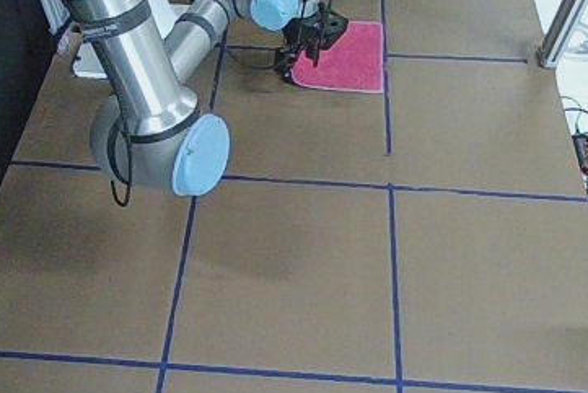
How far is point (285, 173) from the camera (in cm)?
125.5
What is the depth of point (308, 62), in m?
1.43
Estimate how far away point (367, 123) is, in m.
1.34
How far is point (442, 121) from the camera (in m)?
1.34
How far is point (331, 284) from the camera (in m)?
1.11
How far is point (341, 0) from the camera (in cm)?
158.7
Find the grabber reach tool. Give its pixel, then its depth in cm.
(582, 39), 162.6 cm
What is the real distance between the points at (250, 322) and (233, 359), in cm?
7.3
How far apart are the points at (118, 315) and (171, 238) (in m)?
0.18
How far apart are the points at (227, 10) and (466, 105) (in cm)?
60.5
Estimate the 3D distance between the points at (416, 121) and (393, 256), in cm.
35.9
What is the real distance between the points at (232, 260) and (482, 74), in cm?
76.5
